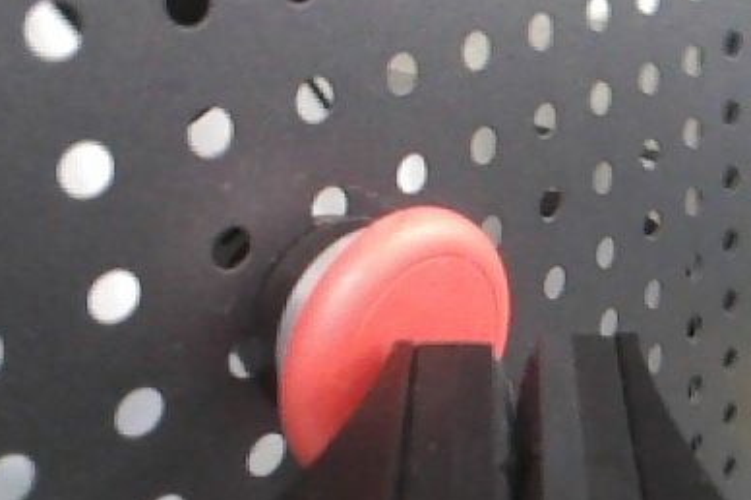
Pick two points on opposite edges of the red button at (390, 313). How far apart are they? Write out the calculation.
Actual span ≈ 3.4 cm
Opposite edges: (278, 377), (499, 253)
Span in the image = √((499 − 278)² + (377 − 253)²) = 253 px
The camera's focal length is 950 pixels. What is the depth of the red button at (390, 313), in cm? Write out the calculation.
Depth = focal length × actual span / span in the image = 950 × 3.4 / 253 = 12.8 cm
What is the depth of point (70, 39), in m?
0.110
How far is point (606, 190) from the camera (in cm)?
18.5
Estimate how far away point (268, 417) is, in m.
0.142
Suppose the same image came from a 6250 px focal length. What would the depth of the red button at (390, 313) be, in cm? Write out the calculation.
Depth = focal length × actual span / span in the image = 6250 × 3.4 / 253 = 84.0 cm
